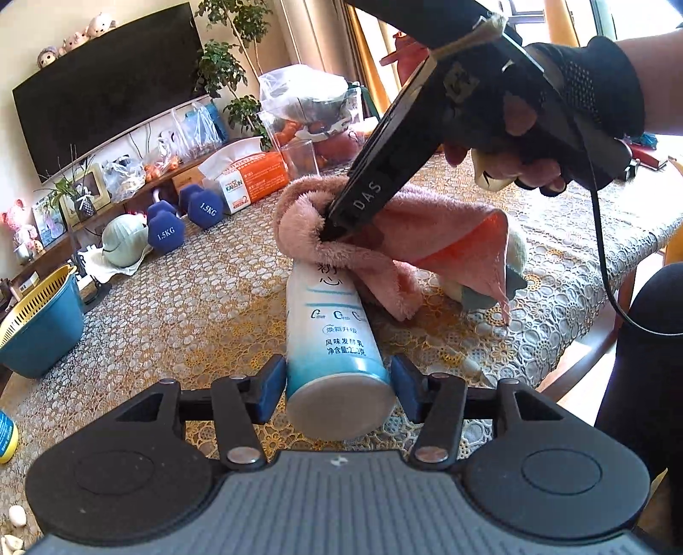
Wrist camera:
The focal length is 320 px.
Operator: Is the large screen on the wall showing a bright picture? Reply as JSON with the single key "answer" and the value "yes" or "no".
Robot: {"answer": "no"}
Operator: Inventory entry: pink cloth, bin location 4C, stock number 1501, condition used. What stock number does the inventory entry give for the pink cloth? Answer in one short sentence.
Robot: The stock number for the pink cloth is 1501.
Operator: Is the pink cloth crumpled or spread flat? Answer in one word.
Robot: Crumpled
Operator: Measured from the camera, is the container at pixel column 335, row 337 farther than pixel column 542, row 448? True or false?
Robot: true
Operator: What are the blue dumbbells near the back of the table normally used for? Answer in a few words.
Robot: Strength exercise
